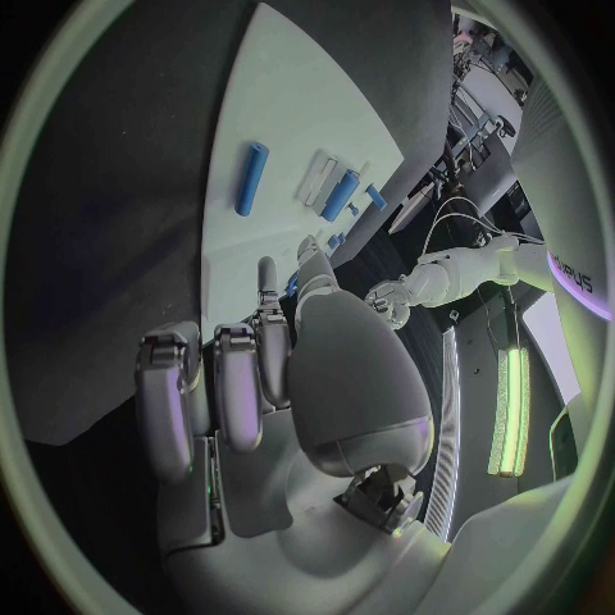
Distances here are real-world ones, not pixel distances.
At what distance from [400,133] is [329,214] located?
188 millimetres

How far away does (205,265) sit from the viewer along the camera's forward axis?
0.168 metres

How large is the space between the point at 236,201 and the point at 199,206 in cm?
3.1

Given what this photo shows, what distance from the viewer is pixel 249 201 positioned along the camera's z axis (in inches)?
4.93

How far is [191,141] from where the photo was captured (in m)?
0.075

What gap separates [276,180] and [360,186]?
0.573 ft

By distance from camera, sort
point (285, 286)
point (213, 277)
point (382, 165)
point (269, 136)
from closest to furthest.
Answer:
point (269, 136), point (213, 277), point (382, 165), point (285, 286)

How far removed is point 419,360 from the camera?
5.392ft

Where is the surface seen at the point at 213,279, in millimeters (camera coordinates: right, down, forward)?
(-112, -27, 197)

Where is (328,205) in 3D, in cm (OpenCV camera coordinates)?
(3.3, -10.6, 21.0)

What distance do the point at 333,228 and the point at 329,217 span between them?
4.62 inches

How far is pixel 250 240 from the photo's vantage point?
0.194m

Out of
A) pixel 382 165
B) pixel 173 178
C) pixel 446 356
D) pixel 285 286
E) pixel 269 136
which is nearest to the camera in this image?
pixel 173 178

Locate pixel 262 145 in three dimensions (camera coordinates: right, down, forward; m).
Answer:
(-0.030, -0.095, 0.104)

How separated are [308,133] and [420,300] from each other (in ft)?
1.265

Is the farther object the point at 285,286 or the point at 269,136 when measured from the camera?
the point at 285,286

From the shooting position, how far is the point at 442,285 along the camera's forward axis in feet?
1.074

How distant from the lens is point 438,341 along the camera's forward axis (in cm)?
248.0

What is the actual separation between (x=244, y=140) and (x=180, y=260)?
0.106 meters

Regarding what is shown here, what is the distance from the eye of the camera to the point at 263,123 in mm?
96

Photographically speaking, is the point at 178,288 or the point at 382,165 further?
the point at 382,165

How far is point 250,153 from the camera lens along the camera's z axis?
0.100 m

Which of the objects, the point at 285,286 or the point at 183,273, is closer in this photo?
the point at 183,273
